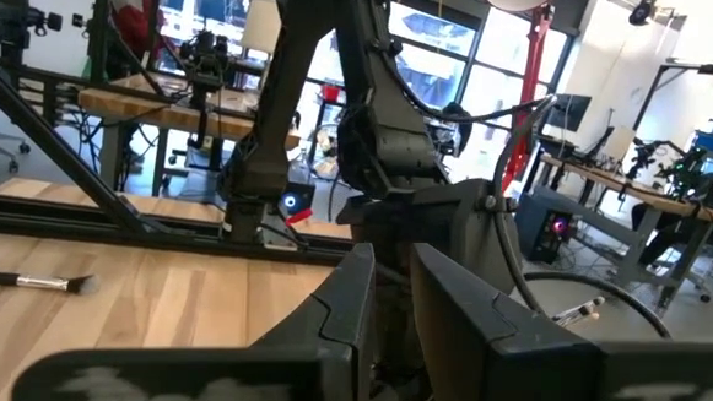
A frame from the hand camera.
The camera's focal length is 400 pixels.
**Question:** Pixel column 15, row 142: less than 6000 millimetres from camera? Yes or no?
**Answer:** yes

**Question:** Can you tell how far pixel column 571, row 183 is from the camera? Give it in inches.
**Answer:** about 140.3 inches

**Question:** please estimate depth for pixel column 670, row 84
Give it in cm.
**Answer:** about 340.7 centimetres

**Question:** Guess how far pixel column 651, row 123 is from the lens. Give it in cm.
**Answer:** about 348.5 centimetres

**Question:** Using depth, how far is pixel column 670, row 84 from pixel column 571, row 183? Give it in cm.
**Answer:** about 119.7 centimetres

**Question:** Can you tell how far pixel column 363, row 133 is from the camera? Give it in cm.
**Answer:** about 31.2 centimetres

